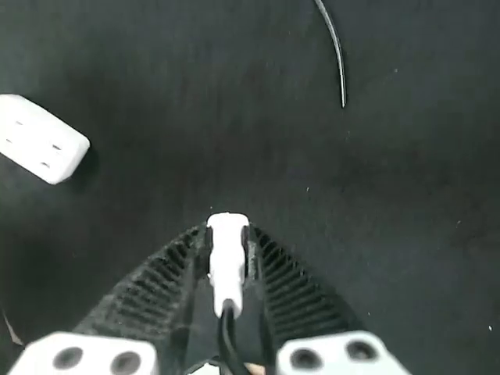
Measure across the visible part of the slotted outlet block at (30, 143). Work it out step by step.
Physical size ≈ 3.4 cm
Endpoints: (18, 164), (50, 112)
Apparent size = √((50 - 18)² + (164 - 112)²) = 61 px
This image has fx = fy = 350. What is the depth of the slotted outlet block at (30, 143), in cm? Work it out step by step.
Distance from the camera = focal length · physical size / apparent size = 350 · 3.4 / 61 = 19.5 cm
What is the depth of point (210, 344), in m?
0.246
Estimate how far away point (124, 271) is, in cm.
23.3
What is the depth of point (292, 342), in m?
0.078
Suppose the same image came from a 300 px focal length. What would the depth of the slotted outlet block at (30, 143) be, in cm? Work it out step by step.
Distance from the camera = focal length · physical size / apparent size = 300 · 3.4 / 61 = 16.7 cm
